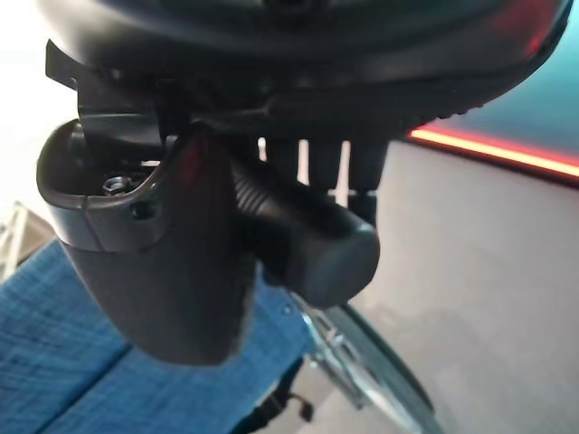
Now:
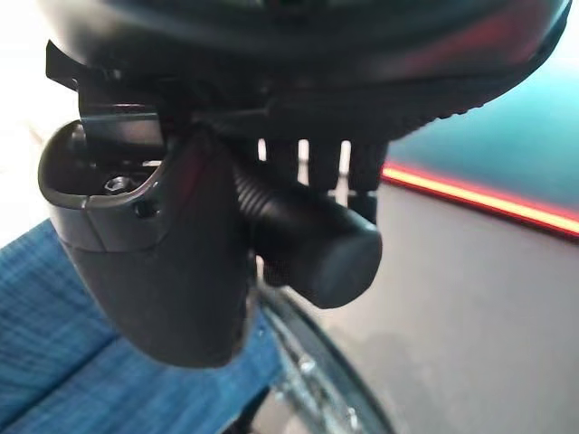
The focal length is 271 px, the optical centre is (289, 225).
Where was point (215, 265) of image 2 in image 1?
on the gripper
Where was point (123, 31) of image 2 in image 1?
on the gripper
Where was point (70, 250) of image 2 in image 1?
on the gripper
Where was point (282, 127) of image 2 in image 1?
on the gripper
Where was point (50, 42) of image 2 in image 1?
on the gripper
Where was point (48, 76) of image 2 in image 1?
on the gripper
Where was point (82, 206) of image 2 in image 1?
on the gripper
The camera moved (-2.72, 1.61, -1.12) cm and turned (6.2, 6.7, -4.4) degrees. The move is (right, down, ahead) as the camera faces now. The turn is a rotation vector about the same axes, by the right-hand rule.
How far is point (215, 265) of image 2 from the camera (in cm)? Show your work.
Same point in image 1: it moves with the camera, so can't triangulate
Depth ≈ 7.4 cm
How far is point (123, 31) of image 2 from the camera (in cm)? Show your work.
Same point in image 1: it moves with the camera, so can't triangulate
Depth ≈ 4.7 cm
